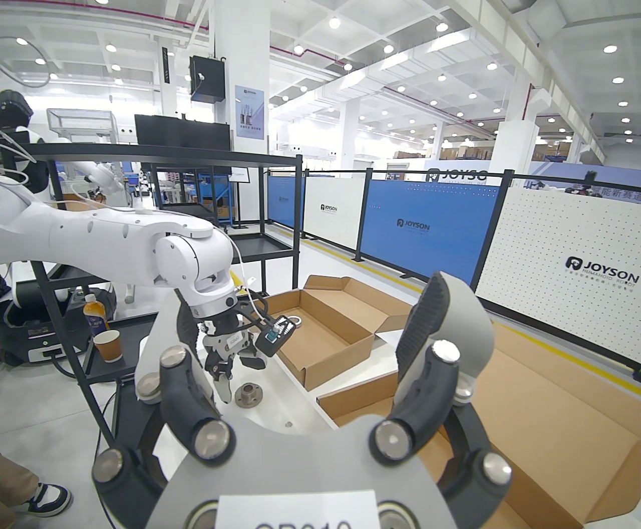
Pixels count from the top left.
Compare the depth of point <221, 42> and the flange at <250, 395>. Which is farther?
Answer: point <221, 42>
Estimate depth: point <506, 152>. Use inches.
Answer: 117.6 inches
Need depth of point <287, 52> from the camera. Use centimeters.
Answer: 393.2 centimeters
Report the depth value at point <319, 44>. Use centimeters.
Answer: 355.7 centimeters
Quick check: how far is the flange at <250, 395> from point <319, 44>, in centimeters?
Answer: 472.2 centimeters
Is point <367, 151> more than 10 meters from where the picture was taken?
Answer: no
